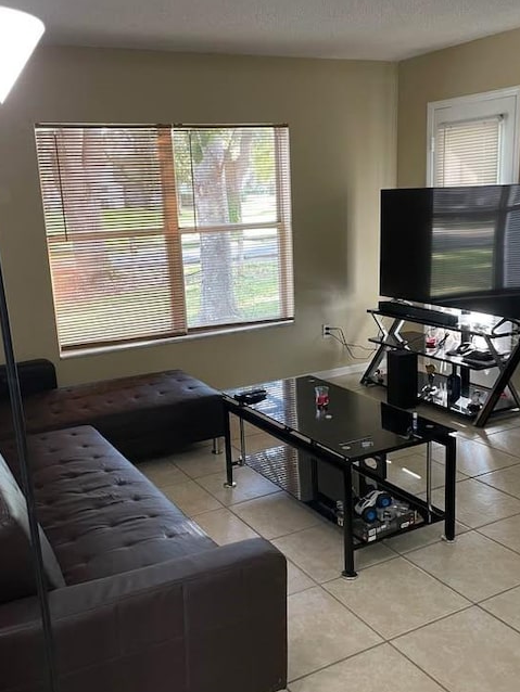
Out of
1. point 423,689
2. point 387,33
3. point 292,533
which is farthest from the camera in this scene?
point 387,33

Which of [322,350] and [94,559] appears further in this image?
[322,350]

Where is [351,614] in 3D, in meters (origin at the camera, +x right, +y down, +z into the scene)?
(0.33, 0.98, 2.49)

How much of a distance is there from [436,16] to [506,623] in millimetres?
3166

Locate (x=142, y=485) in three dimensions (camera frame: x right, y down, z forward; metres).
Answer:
(-0.48, 0.57, 2.76)

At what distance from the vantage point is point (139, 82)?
4.34 metres

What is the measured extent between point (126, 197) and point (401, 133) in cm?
229

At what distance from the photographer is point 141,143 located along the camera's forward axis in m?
4.42

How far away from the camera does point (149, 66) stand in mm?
4349

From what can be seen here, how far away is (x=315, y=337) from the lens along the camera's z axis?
535cm

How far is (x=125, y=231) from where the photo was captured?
4476 mm

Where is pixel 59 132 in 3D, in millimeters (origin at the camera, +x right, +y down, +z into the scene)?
(-1251, -1328, 4172)

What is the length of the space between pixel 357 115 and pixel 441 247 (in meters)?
1.34

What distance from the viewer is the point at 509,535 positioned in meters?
2.99

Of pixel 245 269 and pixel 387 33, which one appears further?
pixel 245 269

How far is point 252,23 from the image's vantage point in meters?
3.73

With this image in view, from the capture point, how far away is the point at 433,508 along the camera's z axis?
3013mm

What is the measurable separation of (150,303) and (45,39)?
1.74 meters

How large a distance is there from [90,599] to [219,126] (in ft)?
12.0

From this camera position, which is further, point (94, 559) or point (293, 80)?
point (293, 80)

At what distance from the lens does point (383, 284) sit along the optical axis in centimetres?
509

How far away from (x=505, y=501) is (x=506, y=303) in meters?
1.42

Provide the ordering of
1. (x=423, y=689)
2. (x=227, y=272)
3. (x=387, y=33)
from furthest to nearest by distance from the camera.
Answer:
1. (x=227, y=272)
2. (x=387, y=33)
3. (x=423, y=689)
